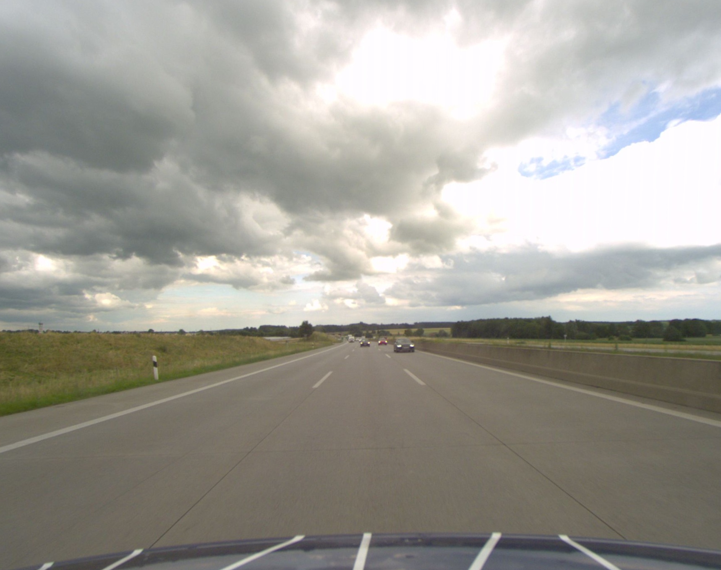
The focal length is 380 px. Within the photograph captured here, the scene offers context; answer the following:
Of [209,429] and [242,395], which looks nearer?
[209,429]

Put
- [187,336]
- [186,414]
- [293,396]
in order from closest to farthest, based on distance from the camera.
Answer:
[186,414] < [293,396] < [187,336]

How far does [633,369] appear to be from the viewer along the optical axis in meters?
8.64

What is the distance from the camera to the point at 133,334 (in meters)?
54.3

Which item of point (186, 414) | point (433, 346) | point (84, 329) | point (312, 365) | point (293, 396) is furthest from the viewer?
point (84, 329)

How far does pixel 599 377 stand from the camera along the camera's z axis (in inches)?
389

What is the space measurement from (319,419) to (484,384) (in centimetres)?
660

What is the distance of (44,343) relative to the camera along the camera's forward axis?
119ft

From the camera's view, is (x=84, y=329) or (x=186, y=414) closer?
(x=186, y=414)

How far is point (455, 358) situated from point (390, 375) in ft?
34.5

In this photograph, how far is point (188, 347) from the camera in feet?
202

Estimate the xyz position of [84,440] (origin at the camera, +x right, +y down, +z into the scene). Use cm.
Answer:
(-494, 278, 660)

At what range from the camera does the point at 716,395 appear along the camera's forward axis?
6.46m

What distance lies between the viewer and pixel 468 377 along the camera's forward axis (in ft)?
46.6

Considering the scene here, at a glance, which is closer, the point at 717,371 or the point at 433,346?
the point at 717,371

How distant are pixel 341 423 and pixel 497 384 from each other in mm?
6783

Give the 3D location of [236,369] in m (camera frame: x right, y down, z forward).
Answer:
(-7.29, 5.01, 22.09)

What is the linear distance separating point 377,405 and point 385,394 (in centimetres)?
158

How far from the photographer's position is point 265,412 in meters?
8.56

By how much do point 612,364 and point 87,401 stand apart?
49.0 ft

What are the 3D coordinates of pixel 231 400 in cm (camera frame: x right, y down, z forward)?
(-364, 328, 1053)

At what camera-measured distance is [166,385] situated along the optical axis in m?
15.1

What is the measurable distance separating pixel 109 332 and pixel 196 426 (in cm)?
5043
